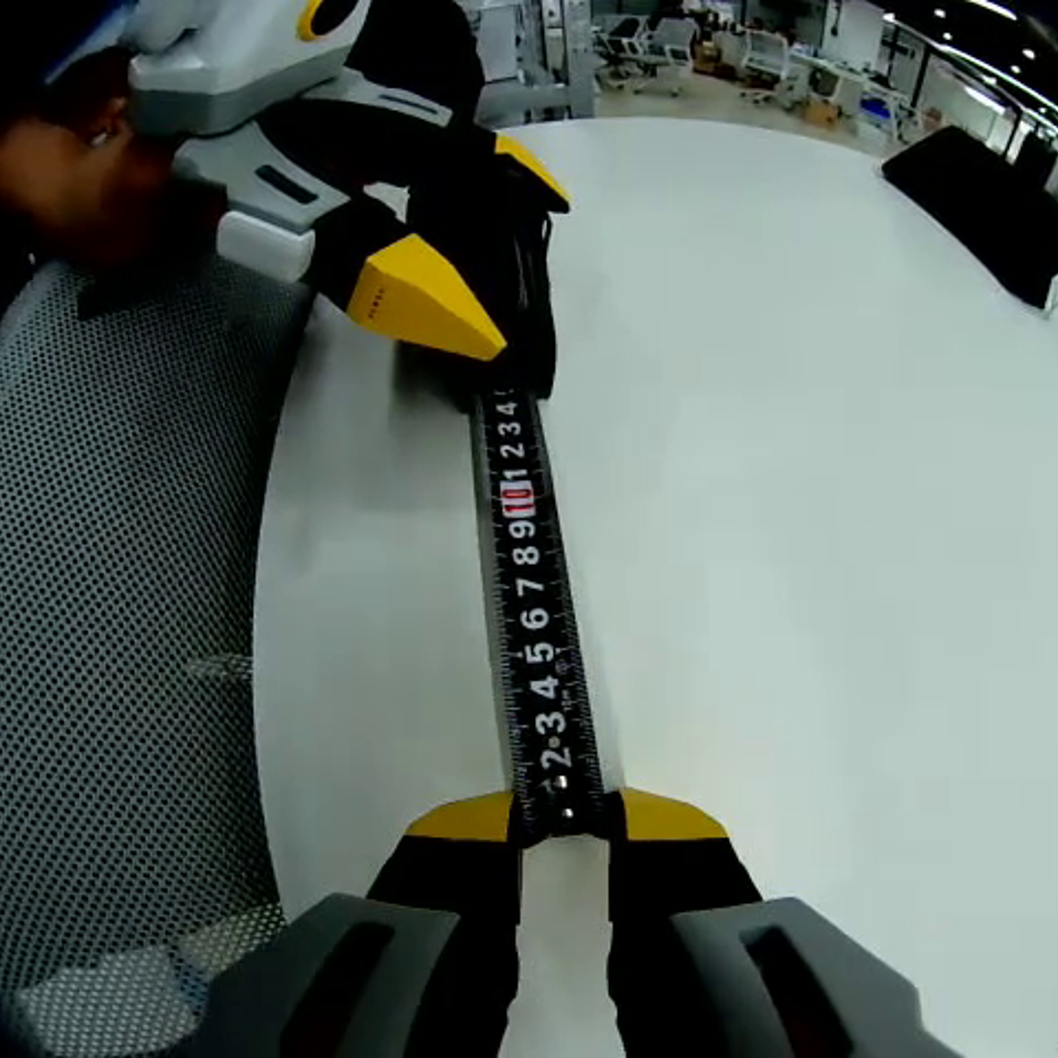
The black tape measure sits 12.1 cm from the camera.
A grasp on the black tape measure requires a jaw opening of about 2.3 cm.
